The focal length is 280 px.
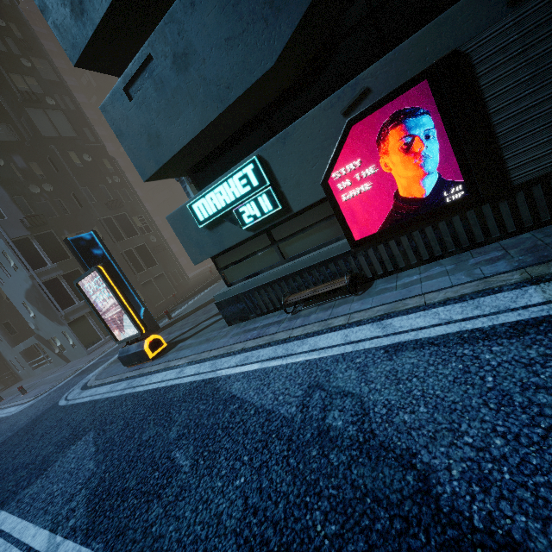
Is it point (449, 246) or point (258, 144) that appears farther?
point (258, 144)

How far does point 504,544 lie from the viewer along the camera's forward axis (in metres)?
1.56

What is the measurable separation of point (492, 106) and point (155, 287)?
24.5m

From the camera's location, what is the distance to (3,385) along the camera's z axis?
2847 cm

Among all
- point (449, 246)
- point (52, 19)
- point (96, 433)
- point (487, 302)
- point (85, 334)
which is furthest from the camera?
point (85, 334)

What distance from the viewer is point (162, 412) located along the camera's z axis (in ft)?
17.1

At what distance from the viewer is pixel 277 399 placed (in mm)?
3818

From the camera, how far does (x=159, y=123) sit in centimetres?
635

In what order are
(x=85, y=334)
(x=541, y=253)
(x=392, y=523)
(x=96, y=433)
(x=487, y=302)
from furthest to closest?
(x=85, y=334) > (x=96, y=433) > (x=541, y=253) > (x=487, y=302) > (x=392, y=523)

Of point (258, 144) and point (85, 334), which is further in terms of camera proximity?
point (85, 334)

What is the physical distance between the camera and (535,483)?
1.73 m

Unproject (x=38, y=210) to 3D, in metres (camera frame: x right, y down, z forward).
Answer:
(-16.09, -4.47, 18.69)

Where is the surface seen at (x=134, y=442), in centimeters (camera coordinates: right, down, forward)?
(-240, 284, 469)

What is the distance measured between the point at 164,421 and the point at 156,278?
21.6 m

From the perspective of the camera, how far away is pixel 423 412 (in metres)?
2.54

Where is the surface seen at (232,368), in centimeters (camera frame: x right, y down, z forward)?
(-86, 183, 545)

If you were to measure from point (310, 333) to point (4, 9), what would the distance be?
121 ft

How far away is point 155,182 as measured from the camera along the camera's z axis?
51125 millimetres

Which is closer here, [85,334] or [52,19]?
[52,19]

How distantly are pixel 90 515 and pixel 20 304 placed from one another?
21.9m

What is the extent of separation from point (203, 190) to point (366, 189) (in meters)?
3.71

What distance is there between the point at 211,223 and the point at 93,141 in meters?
26.6

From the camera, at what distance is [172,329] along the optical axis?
11.7m
